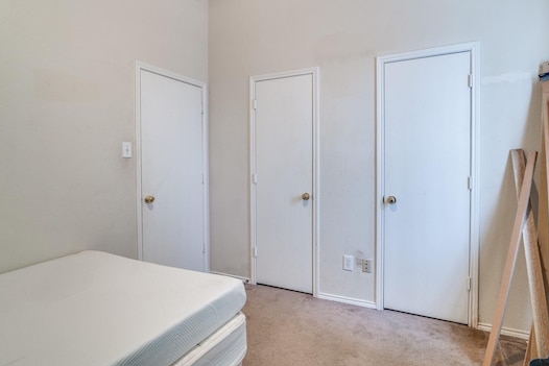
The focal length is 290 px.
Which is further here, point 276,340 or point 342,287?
point 342,287

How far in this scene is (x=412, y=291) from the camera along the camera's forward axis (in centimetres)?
234

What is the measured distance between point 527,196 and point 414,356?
4.00ft

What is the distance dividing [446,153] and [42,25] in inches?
114

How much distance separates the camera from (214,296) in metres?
1.35

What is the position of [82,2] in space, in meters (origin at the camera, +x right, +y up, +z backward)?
(-1.34, 1.26, -1.97)

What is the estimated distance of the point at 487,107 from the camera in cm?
202

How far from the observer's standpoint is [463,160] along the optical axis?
211 cm

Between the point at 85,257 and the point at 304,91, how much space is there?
215 centimetres

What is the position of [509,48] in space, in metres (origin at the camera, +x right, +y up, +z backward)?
(1.61, 0.92, -1.94)

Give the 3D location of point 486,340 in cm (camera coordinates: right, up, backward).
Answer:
(144, -107, -199)

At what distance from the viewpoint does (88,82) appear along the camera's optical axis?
2.04 metres

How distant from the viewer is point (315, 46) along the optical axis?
2.58 meters

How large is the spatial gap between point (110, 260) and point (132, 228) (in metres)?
0.57

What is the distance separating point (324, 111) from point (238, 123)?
0.93 metres

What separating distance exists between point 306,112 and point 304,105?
63 millimetres

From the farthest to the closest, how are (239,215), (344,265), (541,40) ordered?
1. (239,215)
2. (344,265)
3. (541,40)

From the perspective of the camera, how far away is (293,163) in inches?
108

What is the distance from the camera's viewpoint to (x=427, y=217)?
7.38ft

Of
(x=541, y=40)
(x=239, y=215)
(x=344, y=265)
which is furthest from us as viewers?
(x=239, y=215)

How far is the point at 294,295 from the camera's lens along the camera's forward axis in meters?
2.73

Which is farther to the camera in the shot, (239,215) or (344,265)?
(239,215)

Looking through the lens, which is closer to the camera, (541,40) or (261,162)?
(541,40)
